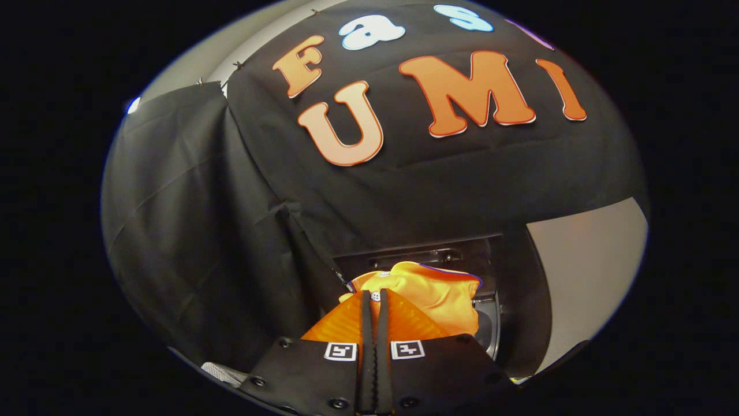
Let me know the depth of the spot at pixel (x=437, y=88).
41.4 cm
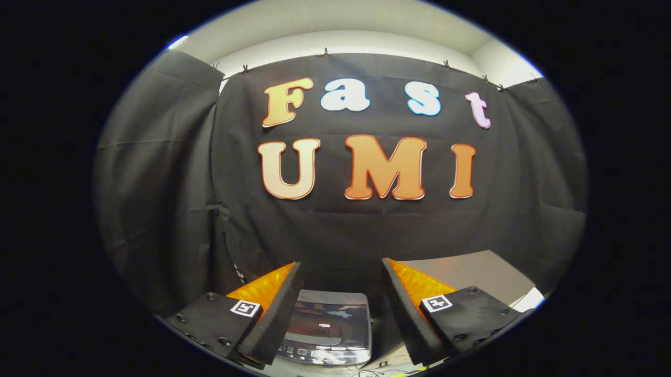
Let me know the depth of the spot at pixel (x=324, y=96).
74.7 cm
